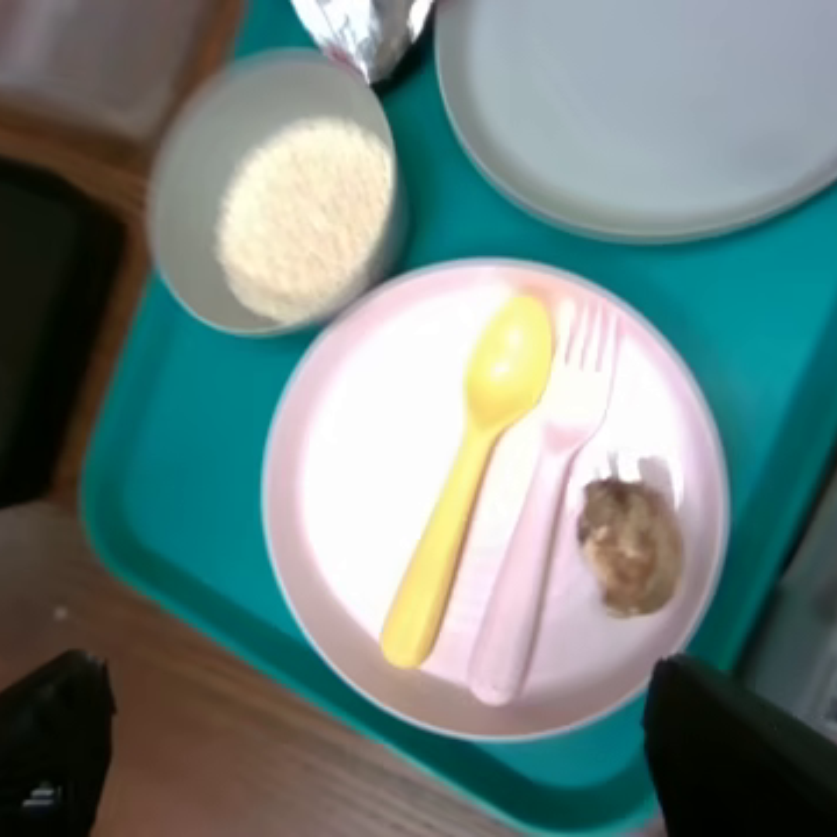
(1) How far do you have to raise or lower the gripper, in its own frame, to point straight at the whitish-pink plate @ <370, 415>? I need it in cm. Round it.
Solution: down 7
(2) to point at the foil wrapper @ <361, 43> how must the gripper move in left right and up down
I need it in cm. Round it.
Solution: left 1; up 8
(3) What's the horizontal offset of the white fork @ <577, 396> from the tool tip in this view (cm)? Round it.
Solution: right 8
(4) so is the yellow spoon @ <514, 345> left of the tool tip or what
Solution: No.
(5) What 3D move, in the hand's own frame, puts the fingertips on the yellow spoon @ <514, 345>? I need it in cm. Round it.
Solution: right 5; down 3; forward 21
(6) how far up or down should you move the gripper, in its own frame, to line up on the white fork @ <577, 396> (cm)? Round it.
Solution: down 5
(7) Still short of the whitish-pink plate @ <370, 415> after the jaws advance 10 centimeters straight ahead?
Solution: Yes.
